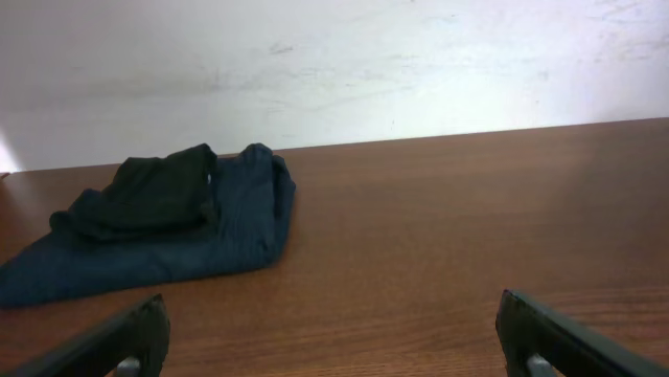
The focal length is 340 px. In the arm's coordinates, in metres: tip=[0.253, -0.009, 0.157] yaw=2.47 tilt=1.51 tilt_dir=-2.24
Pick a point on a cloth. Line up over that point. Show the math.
Cloth: at (64, 268)
Spot straight below the gripper: below the picture
Offset right in the picture: about -0.268 m
Offset up in the picture: about 0.174 m
Picture right, in the arm's axes = (cos(yaw), sin(yaw)) = (cos(2.47), sin(2.47)) = (-0.783, 0.622)
Picture up, in the arm's axes = (-sin(yaw), cos(yaw)) = (-0.622, -0.783)
Move = offset right * picture right + offset up * picture up = -0.268 * (-0.783, 0.622) + 0.174 * (-0.622, -0.783) = (0.102, -0.303) m
New position = tip + move = (0.253, -0.009) + (0.102, -0.303) = (0.355, -0.312) m
Distance to move = sqrt(0.102^2 + (-0.303)^2) = 0.320 m
Already lined up (within 0.02 m)? 0.320 >= 0.02, so no
